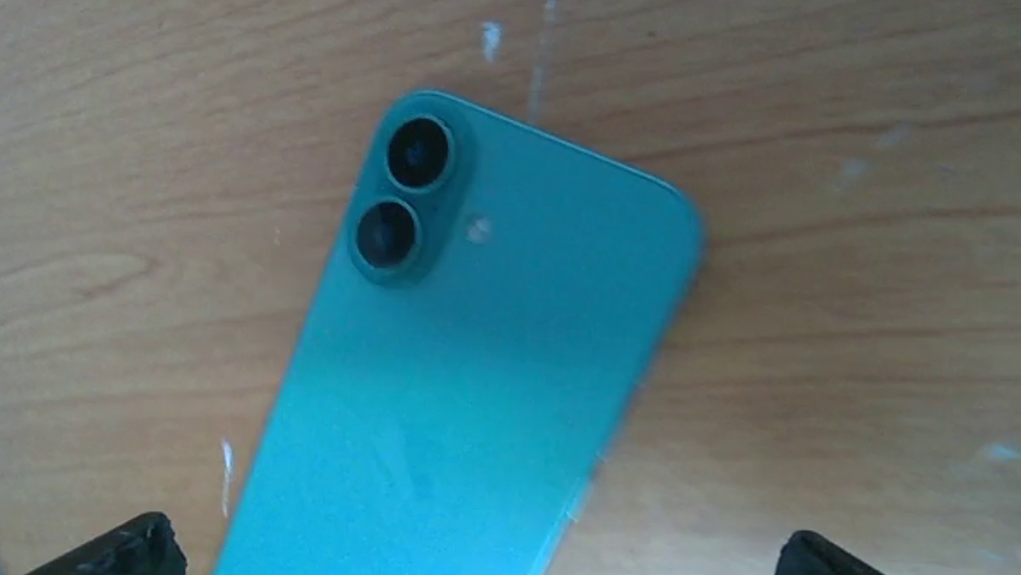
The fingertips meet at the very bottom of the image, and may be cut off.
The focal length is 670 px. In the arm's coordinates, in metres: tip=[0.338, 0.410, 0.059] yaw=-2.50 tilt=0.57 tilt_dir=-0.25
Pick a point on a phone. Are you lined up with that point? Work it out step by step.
Phone: pixel (508, 275)
Where the gripper would land: (559, 477)
Error right in the image: about -0.010 m
Error up in the image: about 0.040 m
Image right, in the arm's axes = (cos(yaw), sin(yaw)) = (cos(-2.50), sin(-2.50)) = (-0.801, -0.598)
Image up, in the arm's axes = (-sin(yaw), cos(yaw)) = (0.598, -0.801)
Move = error right * image right + error up * image up = -0.010 * (-0.801, -0.598) + 0.040 * (0.598, -0.801) = (0.032, -0.026) m
Goal = tip + move = (0.338, 0.410) + (0.032, -0.026) = (0.370, 0.384) m
Length of the move = sqrt(0.032^2 + (-0.026)^2) = 0.041 m
Lined up (within 0.02 m)? 0.041 >= 0.02, so no
